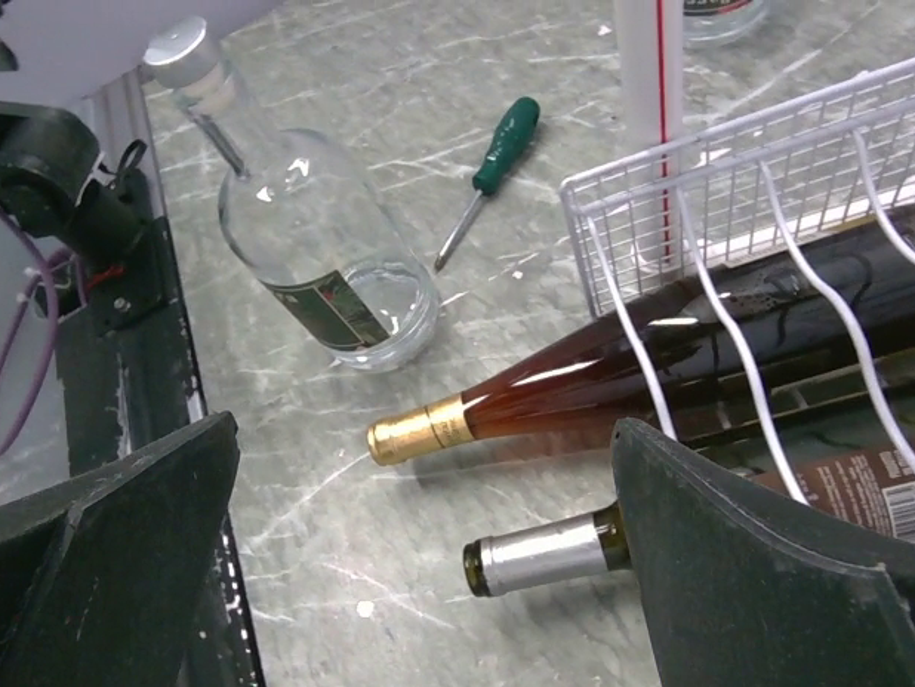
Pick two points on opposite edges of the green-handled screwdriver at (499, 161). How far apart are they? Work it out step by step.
Actual size ≈ 12.9 cm
Endpoints: (459, 242), (531, 99)
Size in the image = √((531 − 459)² + (242 − 99)²) = 160 px
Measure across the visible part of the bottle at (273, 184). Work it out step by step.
Actual size ≈ 23.9 cm
Endpoints: (149, 44), (420, 348)
Size in the image = √((420 − 149)² + (348 − 44)²) = 407 px
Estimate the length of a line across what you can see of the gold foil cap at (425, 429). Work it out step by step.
Actual size ≈ 6.0 cm
Endpoints: (368, 447), (463, 418)
Size in the image = √((463 − 368)² + (447 − 418)²) = 99 px
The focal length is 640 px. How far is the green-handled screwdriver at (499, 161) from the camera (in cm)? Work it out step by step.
Distance from the camera = focal length × actual size ÷ size in the image = 640 × 12.9 ÷ 160 = 51.6 cm
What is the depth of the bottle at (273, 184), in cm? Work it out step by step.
Distance from the camera = focal length × actual size ÷ size in the image = 640 × 23.9 ÷ 407 = 37.6 cm
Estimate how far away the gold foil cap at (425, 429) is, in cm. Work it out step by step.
Distance from the camera = focal length × actual size ÷ size in the image = 640 × 6.0 ÷ 99 = 38.8 cm
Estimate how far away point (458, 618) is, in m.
0.36
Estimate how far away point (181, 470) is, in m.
0.12
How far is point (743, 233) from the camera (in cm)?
38.4
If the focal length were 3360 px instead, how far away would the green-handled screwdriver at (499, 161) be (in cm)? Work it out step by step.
Distance from the camera = focal length × actual size ÷ size in the image = 3360 × 12.9 ÷ 160 = 270.9 cm
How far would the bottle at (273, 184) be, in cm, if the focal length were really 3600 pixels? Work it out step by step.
Distance from the camera = focal length × actual size ÷ size in the image = 3600 × 23.9 ÷ 407 = 211.4 cm
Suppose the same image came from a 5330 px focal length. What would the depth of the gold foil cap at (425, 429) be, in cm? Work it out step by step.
Distance from the camera = focal length × actual size ÷ size in the image = 5330 × 6.0 ÷ 99 = 323.0 cm
